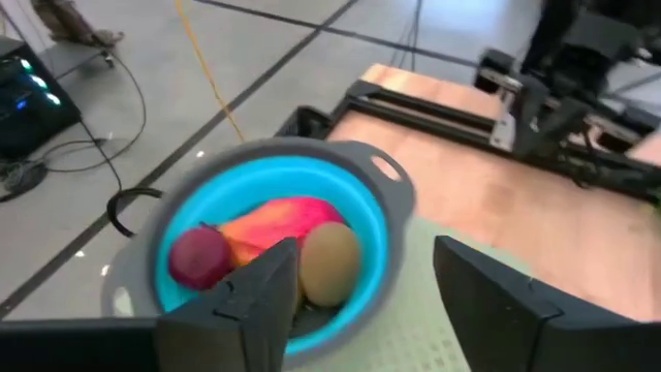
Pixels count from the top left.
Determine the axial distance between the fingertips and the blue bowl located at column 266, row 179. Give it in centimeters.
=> 21.2 cm
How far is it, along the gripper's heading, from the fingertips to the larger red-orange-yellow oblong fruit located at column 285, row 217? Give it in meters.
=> 0.168 m
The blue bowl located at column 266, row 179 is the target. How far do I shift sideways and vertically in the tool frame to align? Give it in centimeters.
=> left: 7.5 cm and down: 4.6 cm
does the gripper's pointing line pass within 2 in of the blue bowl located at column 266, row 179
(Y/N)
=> N
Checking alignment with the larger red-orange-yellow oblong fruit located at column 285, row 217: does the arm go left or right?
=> left
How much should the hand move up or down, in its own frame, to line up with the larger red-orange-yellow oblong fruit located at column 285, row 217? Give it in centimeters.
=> down: 6.6 cm
